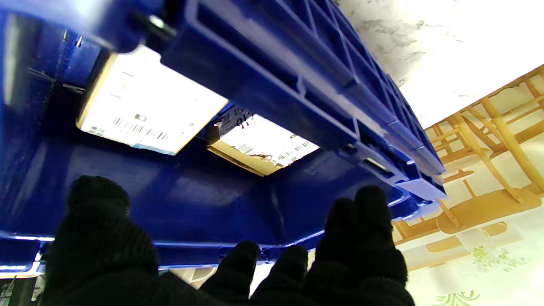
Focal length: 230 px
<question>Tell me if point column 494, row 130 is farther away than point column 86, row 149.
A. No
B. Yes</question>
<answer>B</answer>
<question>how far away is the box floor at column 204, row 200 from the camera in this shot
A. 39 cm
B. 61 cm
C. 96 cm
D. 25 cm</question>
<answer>D</answer>
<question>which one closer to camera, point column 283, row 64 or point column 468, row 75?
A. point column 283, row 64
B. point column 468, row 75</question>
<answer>A</answer>
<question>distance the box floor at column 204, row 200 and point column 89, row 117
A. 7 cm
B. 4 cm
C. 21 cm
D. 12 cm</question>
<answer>D</answer>
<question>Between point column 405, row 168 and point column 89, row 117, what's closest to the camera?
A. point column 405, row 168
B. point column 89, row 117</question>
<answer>A</answer>
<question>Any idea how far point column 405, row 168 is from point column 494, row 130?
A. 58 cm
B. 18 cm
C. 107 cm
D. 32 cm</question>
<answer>A</answer>
